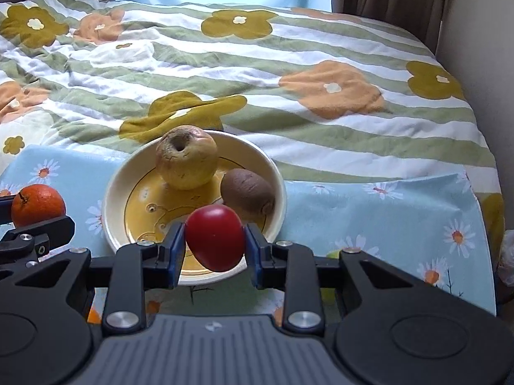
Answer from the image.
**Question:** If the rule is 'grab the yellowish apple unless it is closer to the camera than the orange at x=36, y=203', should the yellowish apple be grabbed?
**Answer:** Yes.

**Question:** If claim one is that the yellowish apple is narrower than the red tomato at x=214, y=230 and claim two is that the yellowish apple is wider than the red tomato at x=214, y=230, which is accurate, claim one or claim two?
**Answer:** Claim two.

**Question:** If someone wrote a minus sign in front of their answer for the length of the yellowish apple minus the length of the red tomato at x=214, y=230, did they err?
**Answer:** Yes.

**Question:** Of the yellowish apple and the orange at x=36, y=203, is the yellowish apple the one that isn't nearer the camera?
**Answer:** Yes.

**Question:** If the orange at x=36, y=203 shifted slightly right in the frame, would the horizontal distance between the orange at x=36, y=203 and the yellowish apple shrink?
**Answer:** Yes.

